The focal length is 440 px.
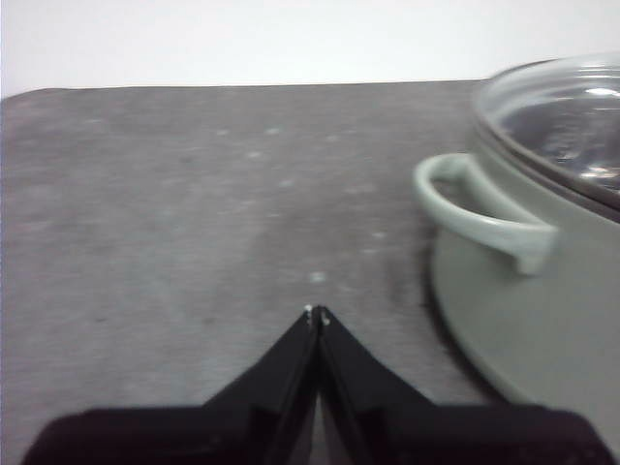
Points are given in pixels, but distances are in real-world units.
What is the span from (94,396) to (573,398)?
0.25 meters

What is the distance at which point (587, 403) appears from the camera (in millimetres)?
181

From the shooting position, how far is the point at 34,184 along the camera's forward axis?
0.46 meters

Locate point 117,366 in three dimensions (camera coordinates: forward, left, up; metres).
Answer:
(0.270, 0.122, -0.082)

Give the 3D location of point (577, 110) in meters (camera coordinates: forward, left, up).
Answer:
(0.300, -0.177, 0.083)

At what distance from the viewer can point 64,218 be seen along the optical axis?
406 mm

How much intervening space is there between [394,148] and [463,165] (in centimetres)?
30.2

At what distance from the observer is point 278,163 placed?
1.628 ft

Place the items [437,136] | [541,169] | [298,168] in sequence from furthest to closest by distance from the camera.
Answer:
[437,136]
[298,168]
[541,169]

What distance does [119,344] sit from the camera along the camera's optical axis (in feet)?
0.93

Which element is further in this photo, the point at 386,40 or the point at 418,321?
the point at 386,40

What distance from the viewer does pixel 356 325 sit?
296 millimetres

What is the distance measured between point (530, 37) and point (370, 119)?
332mm

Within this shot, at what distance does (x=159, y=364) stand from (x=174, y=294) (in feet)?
0.20

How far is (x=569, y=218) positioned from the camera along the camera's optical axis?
168 millimetres

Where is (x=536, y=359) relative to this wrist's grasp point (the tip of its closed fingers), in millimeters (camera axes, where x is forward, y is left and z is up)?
(65, -98, -30)

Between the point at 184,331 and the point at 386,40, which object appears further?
the point at 386,40

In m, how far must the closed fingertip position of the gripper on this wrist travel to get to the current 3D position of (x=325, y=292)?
0.19

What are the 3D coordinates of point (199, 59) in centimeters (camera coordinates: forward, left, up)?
(71.1, 19.0, 28.0)

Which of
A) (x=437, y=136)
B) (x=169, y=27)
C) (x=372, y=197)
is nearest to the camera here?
(x=372, y=197)

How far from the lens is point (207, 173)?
1.559 feet

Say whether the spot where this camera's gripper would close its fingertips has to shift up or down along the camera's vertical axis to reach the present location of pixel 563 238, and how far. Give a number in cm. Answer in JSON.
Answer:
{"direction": "up", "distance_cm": 2.5}

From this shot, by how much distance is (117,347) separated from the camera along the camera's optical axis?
28.3 centimetres

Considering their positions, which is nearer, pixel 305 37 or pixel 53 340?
pixel 53 340

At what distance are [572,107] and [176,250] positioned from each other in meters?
0.31

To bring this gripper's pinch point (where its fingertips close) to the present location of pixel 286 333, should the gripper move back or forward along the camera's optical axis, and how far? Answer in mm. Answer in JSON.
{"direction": "back", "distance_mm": 21}

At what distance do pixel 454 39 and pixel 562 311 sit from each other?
63.8cm
